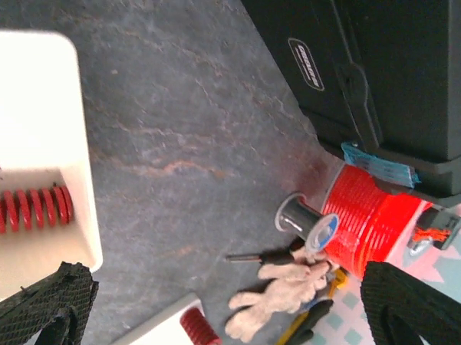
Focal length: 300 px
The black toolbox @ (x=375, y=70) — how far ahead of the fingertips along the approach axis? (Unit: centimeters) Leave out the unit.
15.0

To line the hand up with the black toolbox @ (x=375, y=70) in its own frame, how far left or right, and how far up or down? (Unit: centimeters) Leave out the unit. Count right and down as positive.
(9.9, -5.6)

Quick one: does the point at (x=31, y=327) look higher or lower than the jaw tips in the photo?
Lower

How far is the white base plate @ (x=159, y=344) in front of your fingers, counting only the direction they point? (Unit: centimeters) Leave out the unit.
17.2

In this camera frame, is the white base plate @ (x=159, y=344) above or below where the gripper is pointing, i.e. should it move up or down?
down

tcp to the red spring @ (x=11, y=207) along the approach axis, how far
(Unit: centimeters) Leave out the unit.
10.4

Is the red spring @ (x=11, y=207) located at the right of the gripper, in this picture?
No

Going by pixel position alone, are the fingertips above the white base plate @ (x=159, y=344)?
Yes

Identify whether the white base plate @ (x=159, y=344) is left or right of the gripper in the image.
left

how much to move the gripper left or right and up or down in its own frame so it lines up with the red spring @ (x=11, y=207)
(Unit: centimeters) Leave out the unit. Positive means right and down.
(-15.2, 2.8)

